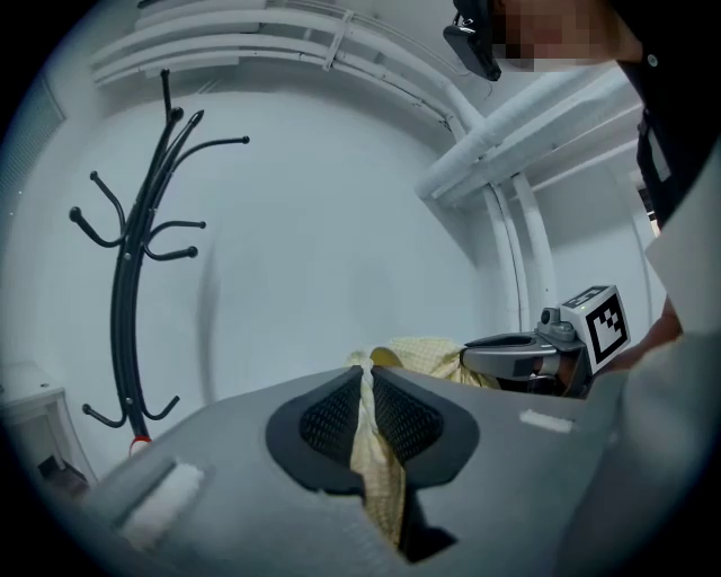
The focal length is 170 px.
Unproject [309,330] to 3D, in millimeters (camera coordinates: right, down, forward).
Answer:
(-190, 178, 613)

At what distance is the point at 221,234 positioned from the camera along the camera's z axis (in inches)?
21.03

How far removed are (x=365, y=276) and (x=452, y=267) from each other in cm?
61.7

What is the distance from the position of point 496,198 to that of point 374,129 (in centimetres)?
94.5

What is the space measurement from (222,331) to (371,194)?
2.998 feet

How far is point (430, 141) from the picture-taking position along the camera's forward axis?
4.020 feet

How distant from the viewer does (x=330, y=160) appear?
2.547ft

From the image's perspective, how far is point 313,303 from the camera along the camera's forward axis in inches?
25.06

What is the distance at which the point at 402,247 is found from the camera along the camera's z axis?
85.5 centimetres

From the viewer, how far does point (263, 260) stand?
58.7 centimetres

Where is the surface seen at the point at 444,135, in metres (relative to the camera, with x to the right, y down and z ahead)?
(0.770, -1.347, 1.146)

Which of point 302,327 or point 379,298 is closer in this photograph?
point 302,327

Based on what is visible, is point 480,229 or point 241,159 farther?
point 480,229

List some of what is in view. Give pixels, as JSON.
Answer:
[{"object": "black coat rack", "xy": [140, 258]}, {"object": "cloth", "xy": [377, 473]}]

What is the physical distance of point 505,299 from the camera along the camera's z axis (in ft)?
2.369

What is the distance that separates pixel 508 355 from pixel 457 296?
954 mm

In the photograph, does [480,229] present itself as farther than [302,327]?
Yes

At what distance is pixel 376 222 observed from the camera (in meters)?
0.817
